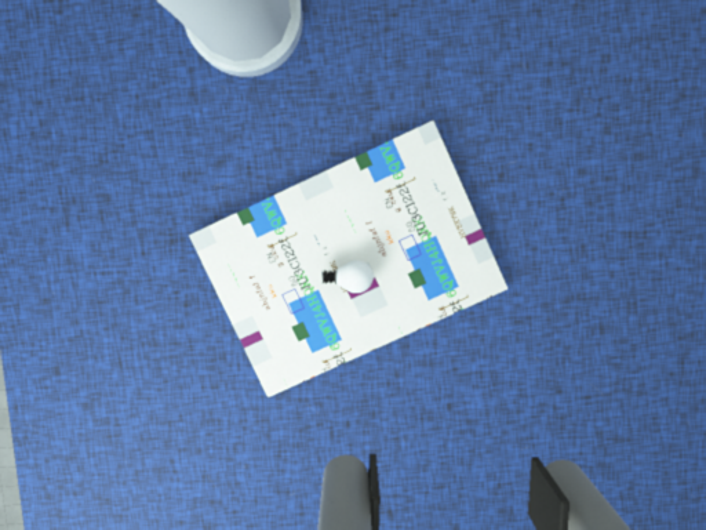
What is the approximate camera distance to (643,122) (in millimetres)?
463

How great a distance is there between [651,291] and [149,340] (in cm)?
41.4

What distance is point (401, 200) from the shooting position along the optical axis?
1.512 ft

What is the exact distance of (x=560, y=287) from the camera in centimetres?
47.7

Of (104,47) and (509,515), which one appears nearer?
(104,47)

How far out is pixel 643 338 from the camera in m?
0.480

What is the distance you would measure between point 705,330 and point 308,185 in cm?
34.5

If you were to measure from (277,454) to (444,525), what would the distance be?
15.4 centimetres

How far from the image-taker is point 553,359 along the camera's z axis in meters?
0.482

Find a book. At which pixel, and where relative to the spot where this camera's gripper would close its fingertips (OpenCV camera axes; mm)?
[333,227], offset (-41, -86, 313)

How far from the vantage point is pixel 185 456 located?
0.494 meters

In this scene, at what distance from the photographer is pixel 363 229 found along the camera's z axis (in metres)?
0.463

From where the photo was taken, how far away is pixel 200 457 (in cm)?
49.4

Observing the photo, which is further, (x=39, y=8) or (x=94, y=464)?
(x=94, y=464)

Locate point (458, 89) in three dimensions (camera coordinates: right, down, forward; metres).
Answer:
(0.084, -0.139, 0.463)

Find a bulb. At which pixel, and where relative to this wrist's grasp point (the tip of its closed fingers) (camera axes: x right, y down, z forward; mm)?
(350, 276), offset (-27, -47, 292)

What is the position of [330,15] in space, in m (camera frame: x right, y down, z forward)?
(-0.018, -0.195, 0.458)

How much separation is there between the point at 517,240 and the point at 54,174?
0.379 metres
